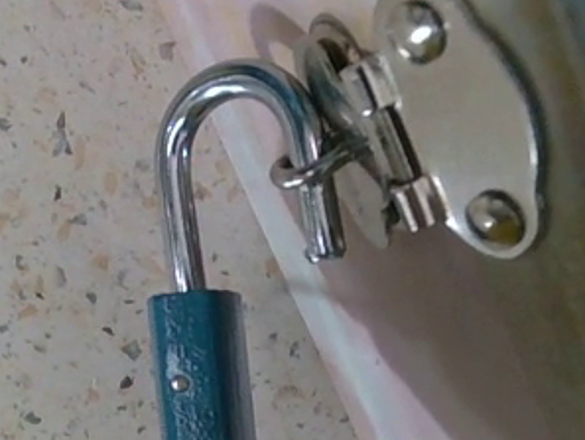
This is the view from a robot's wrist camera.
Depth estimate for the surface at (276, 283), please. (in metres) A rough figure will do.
~0.14 m
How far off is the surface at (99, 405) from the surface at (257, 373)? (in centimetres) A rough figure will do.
~3 cm
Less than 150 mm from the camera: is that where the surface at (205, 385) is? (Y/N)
Y
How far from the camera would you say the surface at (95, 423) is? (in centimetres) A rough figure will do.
~13 cm
